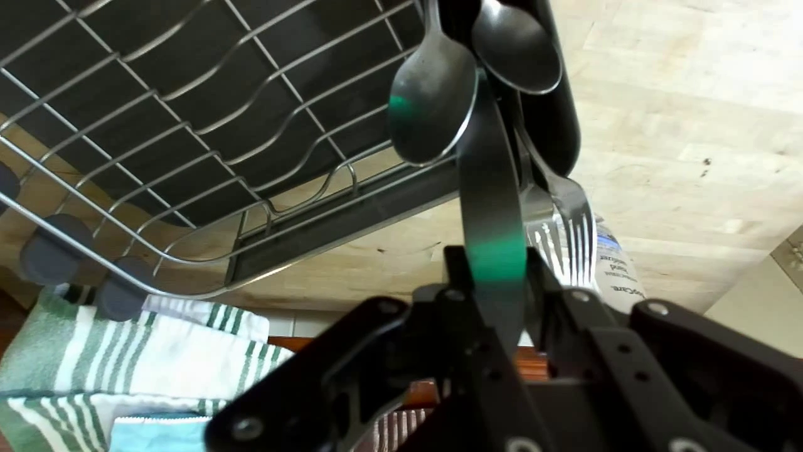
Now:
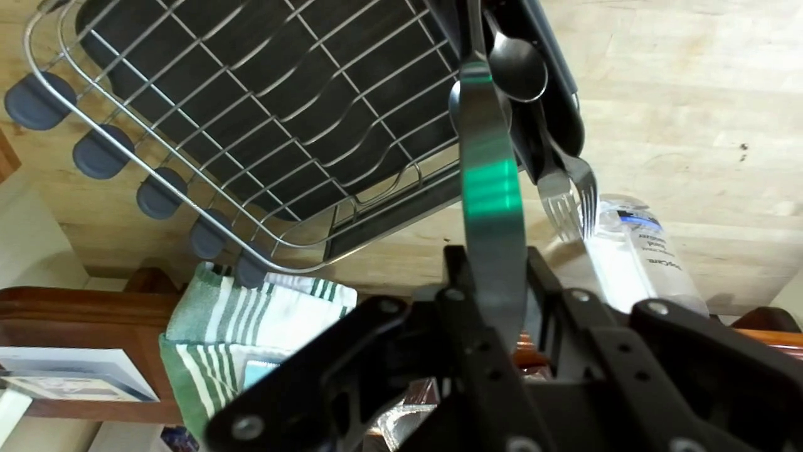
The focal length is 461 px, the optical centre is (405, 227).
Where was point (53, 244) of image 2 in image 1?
out of view
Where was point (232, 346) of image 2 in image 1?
[94, 397]
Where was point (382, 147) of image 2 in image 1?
[308, 142]
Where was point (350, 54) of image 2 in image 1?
[266, 15]
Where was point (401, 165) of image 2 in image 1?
[331, 165]
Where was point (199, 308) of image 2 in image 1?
[44, 348]
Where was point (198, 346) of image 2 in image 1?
[43, 399]
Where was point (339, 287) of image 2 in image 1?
[246, 316]
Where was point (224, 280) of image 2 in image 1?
[82, 310]
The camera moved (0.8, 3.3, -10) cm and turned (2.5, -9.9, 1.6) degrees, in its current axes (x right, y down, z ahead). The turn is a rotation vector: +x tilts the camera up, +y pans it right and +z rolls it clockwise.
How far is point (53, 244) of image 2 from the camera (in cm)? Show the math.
Match in image 1: out of view, so can't triangulate
Depth ~ 84.5 cm
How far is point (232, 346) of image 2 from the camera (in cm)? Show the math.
Match in image 1: (94, 397)
Lens distortion: small
Without the rotation = (94, 397) rotated by (-2.5, 9.9, -1.6) degrees = (199, 410)
Parallax in y = 410 - 346 = 64 px
Pixels from centre = 410 - 227 = 183 px
Depth = (focal length * move down - pixels from centre * move ahead) / parallax = (461 * 3.3 - 183 * (-10)) / 64 = (1521.3 - (-1830)) / 64 = 3351.3 / 64 = 52.4 cm
